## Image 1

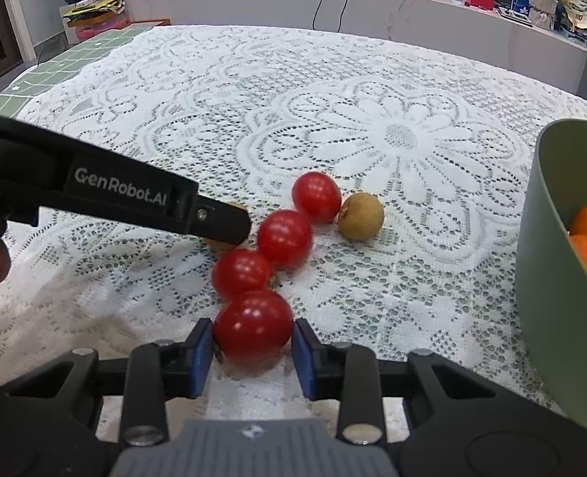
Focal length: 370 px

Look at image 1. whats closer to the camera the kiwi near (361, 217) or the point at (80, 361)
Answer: point at (80, 361)
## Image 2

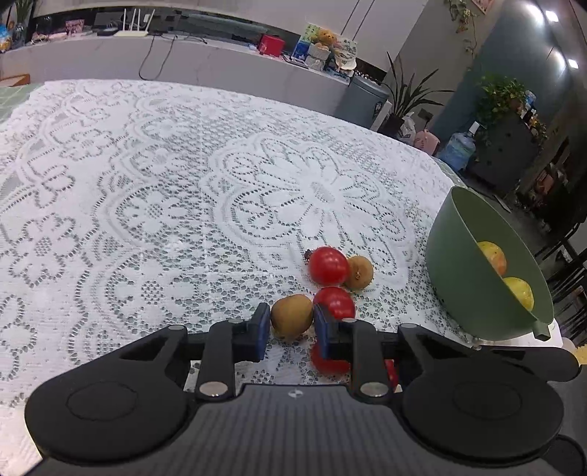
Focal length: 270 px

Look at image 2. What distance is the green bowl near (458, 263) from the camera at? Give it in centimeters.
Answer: 21.4
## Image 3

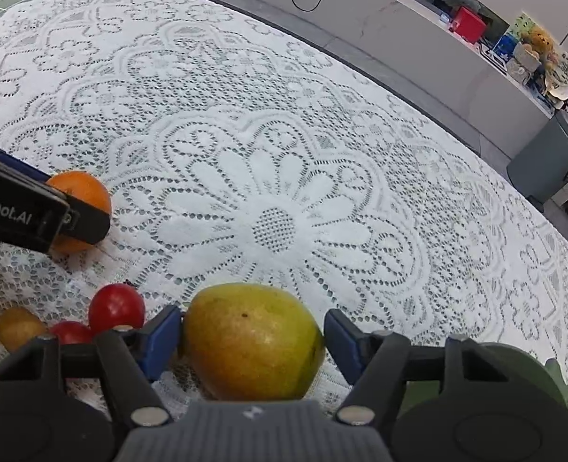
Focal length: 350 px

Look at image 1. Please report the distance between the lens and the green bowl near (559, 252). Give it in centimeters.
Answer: 11.1
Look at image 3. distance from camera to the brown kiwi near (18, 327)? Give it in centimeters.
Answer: 13.0
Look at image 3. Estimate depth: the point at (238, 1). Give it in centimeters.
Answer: 135.2
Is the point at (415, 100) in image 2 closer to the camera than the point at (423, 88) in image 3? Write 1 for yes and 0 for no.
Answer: 0
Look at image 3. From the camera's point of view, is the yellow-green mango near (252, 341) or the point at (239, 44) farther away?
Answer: point at (239, 44)
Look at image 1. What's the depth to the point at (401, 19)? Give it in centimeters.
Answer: 137.3
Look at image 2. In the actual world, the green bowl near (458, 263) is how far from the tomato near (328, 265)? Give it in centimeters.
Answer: 12.4
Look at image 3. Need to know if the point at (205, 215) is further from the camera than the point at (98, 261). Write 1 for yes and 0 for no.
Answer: 1
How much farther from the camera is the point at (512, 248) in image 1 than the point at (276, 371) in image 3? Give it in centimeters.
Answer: 8.8
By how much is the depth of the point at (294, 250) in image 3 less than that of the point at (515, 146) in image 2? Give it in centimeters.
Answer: 197.9
